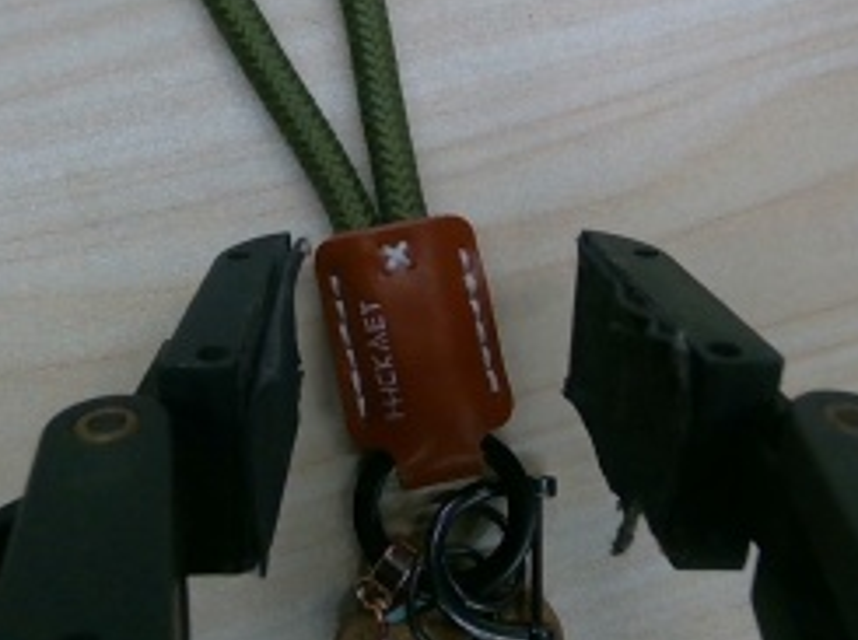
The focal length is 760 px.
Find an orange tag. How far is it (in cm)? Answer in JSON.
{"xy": [407, 299], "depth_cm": 11.1}
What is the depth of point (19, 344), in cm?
11.9
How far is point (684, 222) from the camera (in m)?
0.126
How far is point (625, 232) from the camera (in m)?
0.125
